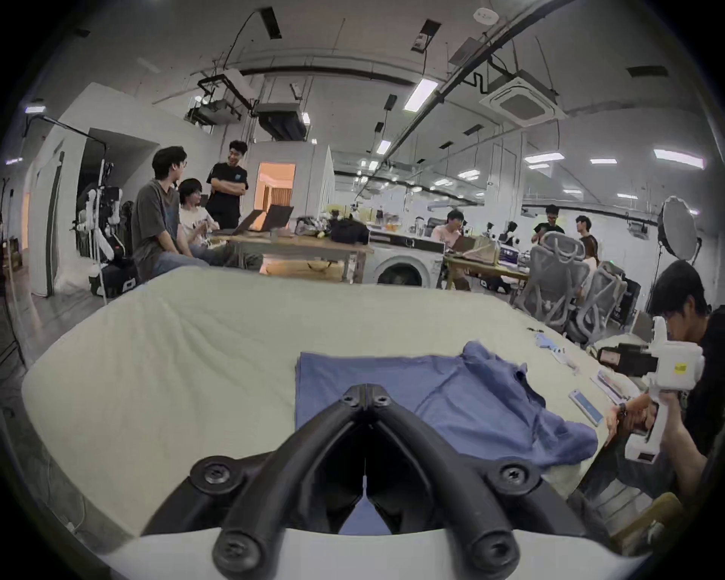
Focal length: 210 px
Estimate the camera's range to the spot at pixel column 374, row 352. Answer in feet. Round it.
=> 2 feet
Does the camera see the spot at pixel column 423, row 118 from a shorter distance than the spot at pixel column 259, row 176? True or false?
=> true
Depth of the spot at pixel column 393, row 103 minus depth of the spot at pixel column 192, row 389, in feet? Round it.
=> 16 feet
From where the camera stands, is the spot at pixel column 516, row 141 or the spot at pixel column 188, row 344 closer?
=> the spot at pixel column 188, row 344
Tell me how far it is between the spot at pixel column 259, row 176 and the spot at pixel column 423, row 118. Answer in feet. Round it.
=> 15 feet
